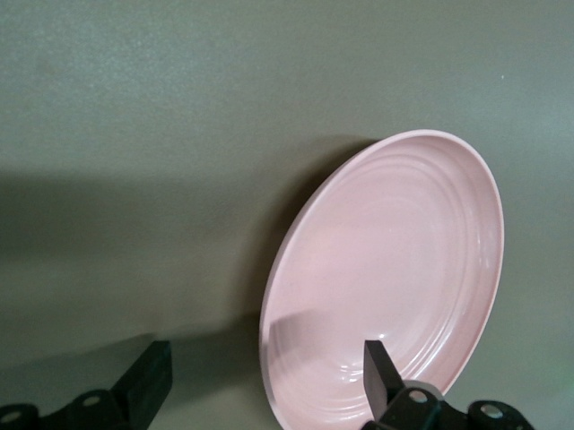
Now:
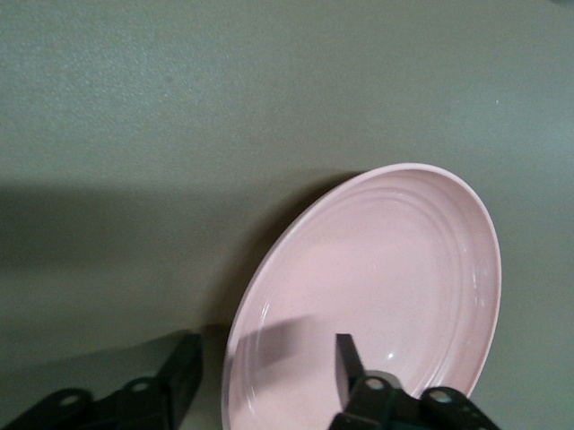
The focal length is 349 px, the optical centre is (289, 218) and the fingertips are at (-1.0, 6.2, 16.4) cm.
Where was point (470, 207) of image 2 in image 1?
[478, 174]
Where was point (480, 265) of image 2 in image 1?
[485, 229]
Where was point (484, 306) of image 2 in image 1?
[488, 268]
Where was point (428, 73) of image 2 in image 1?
[440, 46]
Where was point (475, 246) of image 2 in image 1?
[481, 213]
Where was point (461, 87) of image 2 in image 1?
[470, 61]
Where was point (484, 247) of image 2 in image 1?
[489, 213]
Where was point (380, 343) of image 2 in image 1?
[382, 323]
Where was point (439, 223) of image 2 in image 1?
[448, 192]
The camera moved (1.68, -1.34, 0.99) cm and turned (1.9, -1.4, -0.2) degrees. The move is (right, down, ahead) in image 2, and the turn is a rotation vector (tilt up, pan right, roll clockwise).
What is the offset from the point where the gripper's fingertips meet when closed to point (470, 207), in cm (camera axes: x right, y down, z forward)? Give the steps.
Same point in image 1: (478, 174)
Lens distortion: small
Without the rotation = (478, 174) rotated by (-1.9, 1.4, 0.2) degrees = (489, 186)
Shift in y = 186 - 207 = -21 px
Pixels from centre = 186 - 218 = -32 px
Depth = (focal length × move down - pixels from centre × move ahead) / shift = (349 × (-1.34) - (-32) × 0.99) / (-21) = (-467.66 - (-31.68)) / (-21) = -435.98 / (-21) = 20.8 cm
Right of the camera = (x - centre x) × depth / focal length = (470 - 289) × 20.8 / 349 = 10.8 cm
Down from the camera = (y - centre y) × depth / focal length = (207 - 218) × 20.8 / 349 = -0.7 cm
Offset = (right, down, depth) - fingertips = (10.8, -0.7, 20.8) - (-1.0, 6.2, 16.4) = (11.8, -6.9, 4.4) cm
Would closing now pinch that exact spot? no
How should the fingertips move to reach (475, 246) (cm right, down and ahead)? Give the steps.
Same point in image 1: (481, 213)
Lens distortion: small
Without the rotation = (481, 213) rotated by (-1.9, 1.4, 0.2) degrees = (492, 225)
Shift in y = 225 - 246 = -21 px
Pixels from centre = 225 - 218 = 7 px
Depth = (focal length × move down - pixels from centre × move ahead) / shift = (349 × (-1.34) - 7 × 0.99) / (-21) = (-467.66 - 6.93) / (-21) = -474.59 / (-21) = 22.6 cm
Right of the camera ≈ 12.2 cm
Down from the camera ≈ 1.8 cm
Offset = (right, down, depth) - fingertips = (12.2, 1.8, 22.6) - (-1.0, 6.2, 16.4) = (13.2, -4.4, 6.2) cm
Would closing now pinch that exact spot? no
